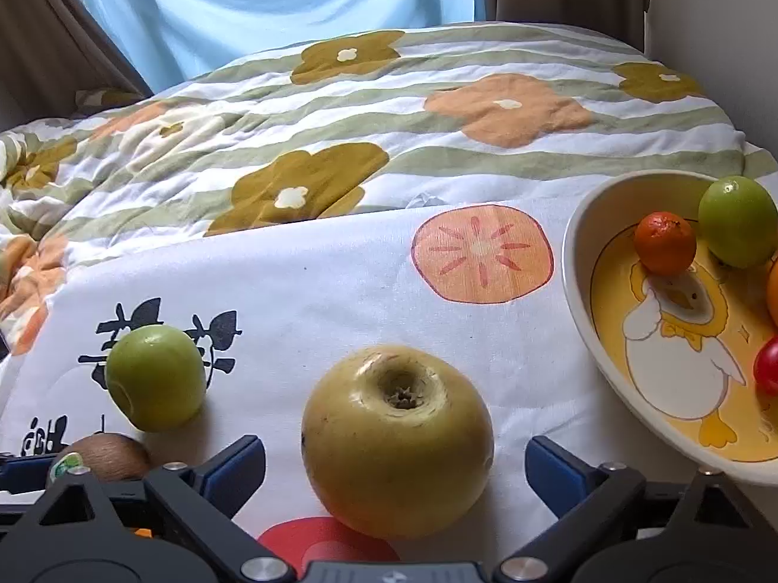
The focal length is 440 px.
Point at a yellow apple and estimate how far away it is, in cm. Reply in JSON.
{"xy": [396, 439], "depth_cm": 10.9}
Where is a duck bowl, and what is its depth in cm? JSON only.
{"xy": [580, 280], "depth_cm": 19.2}
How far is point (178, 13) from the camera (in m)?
1.024
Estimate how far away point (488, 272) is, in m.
0.235
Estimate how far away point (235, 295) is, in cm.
25.3
